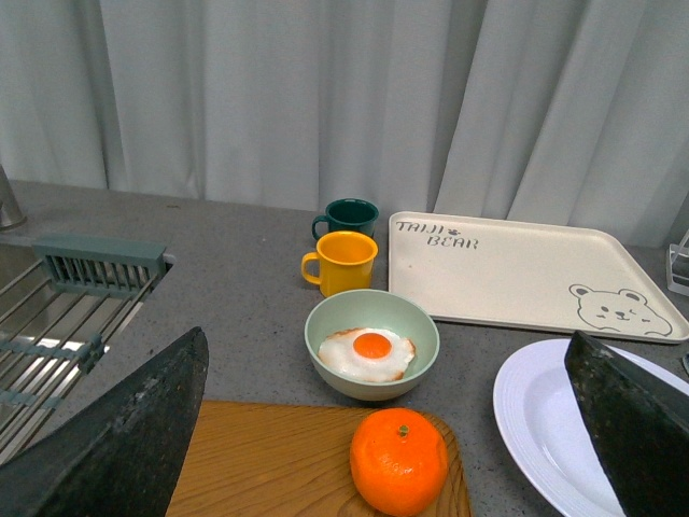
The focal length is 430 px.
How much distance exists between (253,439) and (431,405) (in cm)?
17.5

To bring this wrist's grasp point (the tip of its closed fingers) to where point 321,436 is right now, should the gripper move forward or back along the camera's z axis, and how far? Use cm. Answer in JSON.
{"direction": "forward", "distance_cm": 27.3}

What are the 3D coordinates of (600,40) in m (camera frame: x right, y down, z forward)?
(0.336, -0.294, 0.558)

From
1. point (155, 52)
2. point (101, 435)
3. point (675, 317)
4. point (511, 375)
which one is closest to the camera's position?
point (101, 435)

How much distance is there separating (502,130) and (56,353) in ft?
2.216

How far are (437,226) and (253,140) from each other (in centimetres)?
33.6

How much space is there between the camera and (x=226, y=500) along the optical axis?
0.325 m

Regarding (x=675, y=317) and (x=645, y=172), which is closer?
(x=675, y=317)

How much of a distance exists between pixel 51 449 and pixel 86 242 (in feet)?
2.194

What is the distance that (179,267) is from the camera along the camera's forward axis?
601mm

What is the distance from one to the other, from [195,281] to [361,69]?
384 millimetres

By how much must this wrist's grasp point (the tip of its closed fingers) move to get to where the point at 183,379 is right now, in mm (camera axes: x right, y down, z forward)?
(-41, 2, -16)

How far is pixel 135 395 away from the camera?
7.4 cm

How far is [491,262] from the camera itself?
64.7 cm

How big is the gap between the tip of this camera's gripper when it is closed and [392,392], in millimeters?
301

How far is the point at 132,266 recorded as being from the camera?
62.9cm

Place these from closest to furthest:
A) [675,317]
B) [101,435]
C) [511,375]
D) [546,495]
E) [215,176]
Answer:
[101,435], [546,495], [511,375], [675,317], [215,176]

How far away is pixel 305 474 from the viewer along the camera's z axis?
13.58 inches

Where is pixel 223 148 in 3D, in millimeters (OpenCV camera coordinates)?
(-200, -194, 713)

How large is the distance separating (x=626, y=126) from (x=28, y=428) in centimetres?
85.0

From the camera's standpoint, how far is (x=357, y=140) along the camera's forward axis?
2.245 ft

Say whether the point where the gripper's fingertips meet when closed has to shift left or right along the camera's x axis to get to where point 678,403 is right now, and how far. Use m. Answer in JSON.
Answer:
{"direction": "right", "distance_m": 0.049}

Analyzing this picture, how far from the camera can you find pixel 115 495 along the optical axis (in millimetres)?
67

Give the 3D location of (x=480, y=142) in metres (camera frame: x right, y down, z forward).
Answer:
(0.208, -0.186, 0.653)

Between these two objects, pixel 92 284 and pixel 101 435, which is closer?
pixel 101 435

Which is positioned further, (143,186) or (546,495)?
(143,186)

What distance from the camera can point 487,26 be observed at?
22.07 inches
